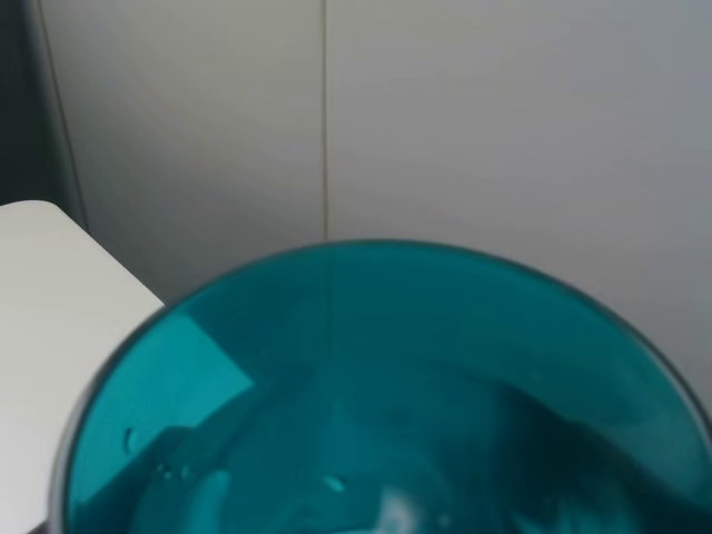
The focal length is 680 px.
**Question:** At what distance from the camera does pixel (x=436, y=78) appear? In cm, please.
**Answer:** 33.5 centimeters

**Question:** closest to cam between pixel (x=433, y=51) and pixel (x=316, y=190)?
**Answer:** Pixel (x=433, y=51)

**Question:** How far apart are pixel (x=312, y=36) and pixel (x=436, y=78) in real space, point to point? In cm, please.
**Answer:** 8.6 centimeters

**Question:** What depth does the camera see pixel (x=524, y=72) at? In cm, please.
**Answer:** 30.3 centimeters

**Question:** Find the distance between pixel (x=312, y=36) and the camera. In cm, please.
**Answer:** 37.9 centimeters

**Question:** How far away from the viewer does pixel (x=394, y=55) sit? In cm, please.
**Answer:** 34.6 centimeters

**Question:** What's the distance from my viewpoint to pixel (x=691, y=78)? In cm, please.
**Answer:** 25.9 centimeters

